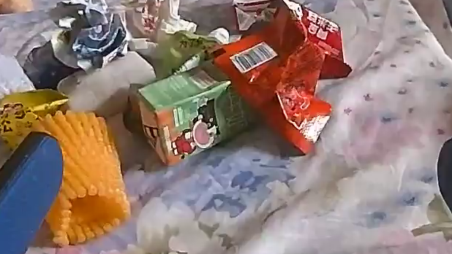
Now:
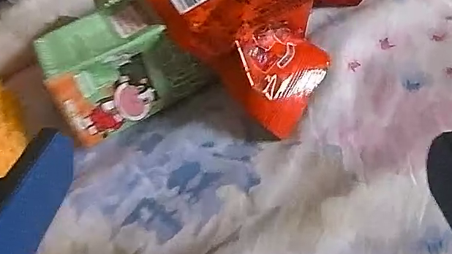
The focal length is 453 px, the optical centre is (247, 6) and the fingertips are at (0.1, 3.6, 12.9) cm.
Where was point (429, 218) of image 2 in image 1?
[405, 187]
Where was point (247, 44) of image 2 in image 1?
[282, 94]
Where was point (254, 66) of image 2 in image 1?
[287, 108]
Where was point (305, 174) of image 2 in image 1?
[323, 171]
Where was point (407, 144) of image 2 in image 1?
[386, 151]
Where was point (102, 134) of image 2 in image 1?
[180, 156]
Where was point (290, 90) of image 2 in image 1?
[308, 125]
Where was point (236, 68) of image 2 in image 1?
[275, 110]
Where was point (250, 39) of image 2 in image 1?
[283, 91]
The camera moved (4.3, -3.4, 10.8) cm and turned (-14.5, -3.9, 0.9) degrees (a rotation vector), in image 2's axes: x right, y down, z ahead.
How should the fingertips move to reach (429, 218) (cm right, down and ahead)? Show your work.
Match in image 1: (405, 187)
Lens distortion: noticeable, but triangulation still works here
Corrected for the turn = (405, 187) rotated by (14.5, 3.9, -0.9) degrees = (431, 64)
Shift in y = 64 − 218 = -154 px
Pixels from centre = 64 − 6 = 58 px
Depth = (focal length × move down − pixels from centre × move ahead) ÷ shift = (453 × (-3.4) − 58 × 10.8) ÷ (-154) = (-1540.2 − 626.4) ÷ (-154) = -2166.6 ÷ (-154) = 14.1 cm
Right of the camera ≈ 6.6 cm
Down from the camera ≈ 7.7 cm
Offset = (right, down, depth) − fingertips = (6.6, 7.7, 14.1) − (0.1, 3.6, 12.9) = (6.5, 4.1, 1.2) cm
Between the fingers? no
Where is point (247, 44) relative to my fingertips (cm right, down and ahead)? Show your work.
Match in image 1: (282, 94)
Lens distortion: small
Corrected for the turn = (282, 94) rotated by (14.5, 3.9, -0.9) degrees = (313, -22)
Shift in x = 313 − 247 = 66 px
Pixels from centre = 313 − 247 = 66 px
Depth = (focal length × move right − pixels from centre × move ahead) ÷ shift = (453 × 4.3 − 66 × 10.8) ÷ 66 = (1947.9 − 712.8) ÷ 66 = 1235.1 ÷ 66 = 18.7 cm
Right of the camera = (x − centre x) × depth ÷ focal length = (247 − 247) × 18.7 ÷ 453 = 0.0 cm
Down from the camera = (y − centre y) × depth ÷ focal length = (44 − 6) × 18.7 ÷ 453 = 1.6 cm
Offset = (right, down, depth) − fingertips = (0.0, 1.6, 18.7) − (0.1, 3.6, 12.9) = (-0.1, -2.0, 5.8) cm
Between the fingers? no
